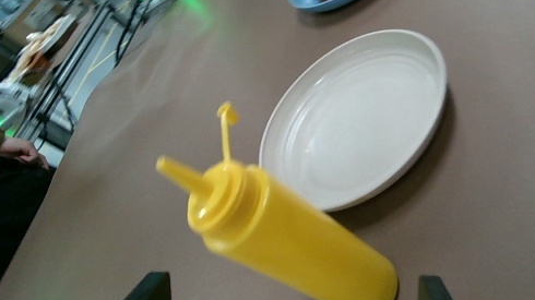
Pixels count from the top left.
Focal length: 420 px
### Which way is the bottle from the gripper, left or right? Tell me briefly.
Left, that's it.

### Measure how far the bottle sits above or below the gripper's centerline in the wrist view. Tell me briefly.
18 millimeters up in the tool frame.

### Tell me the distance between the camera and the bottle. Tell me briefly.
Roughly 186 millimeters from the viewpoint.

